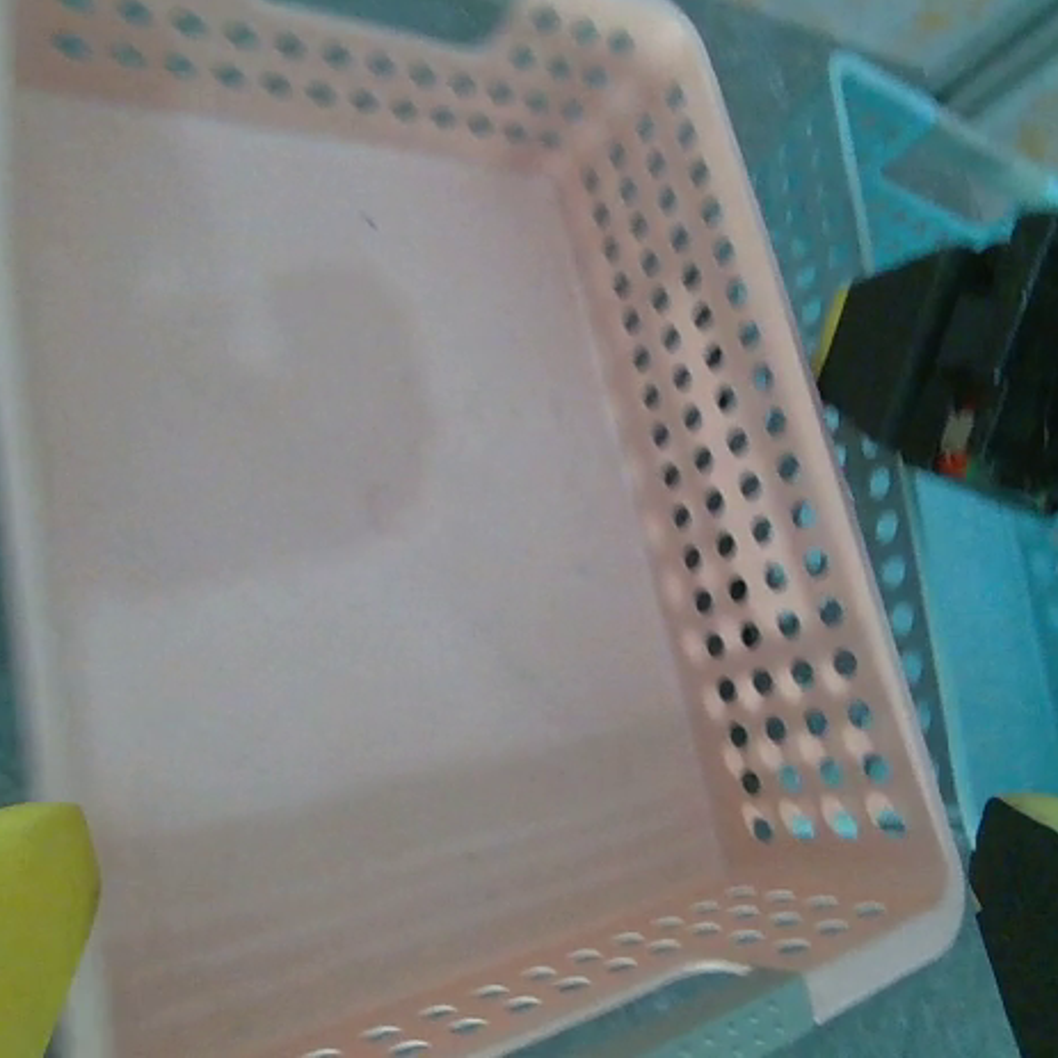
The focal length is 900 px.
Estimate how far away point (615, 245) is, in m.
0.339
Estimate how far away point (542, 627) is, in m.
0.289
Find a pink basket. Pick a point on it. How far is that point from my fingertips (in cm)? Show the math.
Where the fingertips would meet: pixel (528, 844), depth ≈ 9.4 cm
Pink basket: pixel (465, 691), depth ≈ 26.8 cm
Ahead = object depth - fingertip depth = 26.8 - 9.4 = 17.4 cm
Right of the fingertips ≈ -1.7 cm
Down from the fingertips ≈ 1.9 cm
Straight-line distance = √(ahead² + right² + down²) = √(17.4² + (-1.7)² + 1.9²) = 17.6 cm
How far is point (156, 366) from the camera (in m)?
0.250
